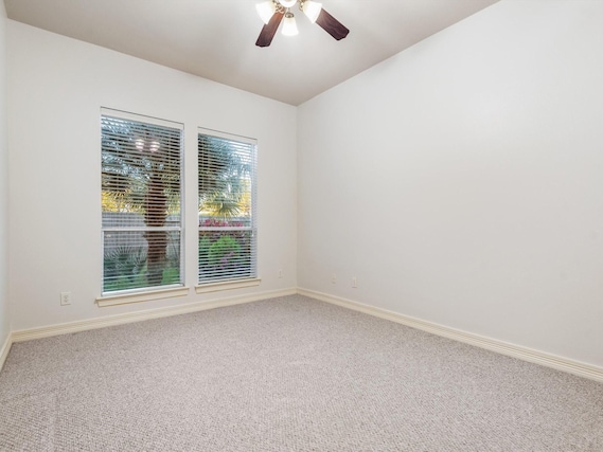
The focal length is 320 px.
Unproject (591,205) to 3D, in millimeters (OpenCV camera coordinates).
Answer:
(1930, -133, 2060)

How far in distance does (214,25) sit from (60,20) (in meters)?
1.32

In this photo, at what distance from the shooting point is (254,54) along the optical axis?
132 inches

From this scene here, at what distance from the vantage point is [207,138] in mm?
4008

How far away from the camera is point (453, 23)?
2795 millimetres

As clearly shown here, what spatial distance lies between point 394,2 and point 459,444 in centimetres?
301

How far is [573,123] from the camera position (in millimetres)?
2135

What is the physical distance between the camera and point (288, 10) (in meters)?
2.56

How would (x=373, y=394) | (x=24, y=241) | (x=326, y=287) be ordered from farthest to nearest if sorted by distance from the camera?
1. (x=326, y=287)
2. (x=24, y=241)
3. (x=373, y=394)

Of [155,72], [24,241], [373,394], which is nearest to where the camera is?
[373,394]

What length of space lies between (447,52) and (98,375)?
3777 millimetres

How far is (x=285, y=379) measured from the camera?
6.90ft

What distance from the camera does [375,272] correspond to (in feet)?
11.8

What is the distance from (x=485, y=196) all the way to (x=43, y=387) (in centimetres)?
340

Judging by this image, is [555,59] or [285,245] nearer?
[555,59]

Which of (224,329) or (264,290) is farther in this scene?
(264,290)

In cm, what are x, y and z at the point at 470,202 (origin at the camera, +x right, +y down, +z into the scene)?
(146, -20, 272)

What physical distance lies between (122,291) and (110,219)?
2.51ft

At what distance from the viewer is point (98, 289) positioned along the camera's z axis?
326 centimetres

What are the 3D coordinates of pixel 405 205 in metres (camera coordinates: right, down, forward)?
(1.07, -0.21, 3.26)

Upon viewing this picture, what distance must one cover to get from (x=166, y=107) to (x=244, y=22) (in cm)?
138

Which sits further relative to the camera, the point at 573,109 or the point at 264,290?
the point at 264,290

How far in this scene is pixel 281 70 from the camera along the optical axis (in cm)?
366
